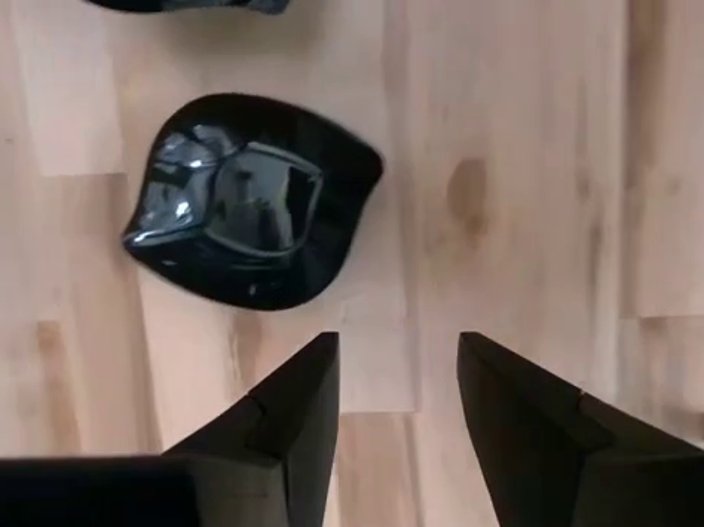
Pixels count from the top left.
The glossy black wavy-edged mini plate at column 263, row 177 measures 9 cm across.
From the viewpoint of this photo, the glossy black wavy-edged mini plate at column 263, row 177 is 19 cm away.
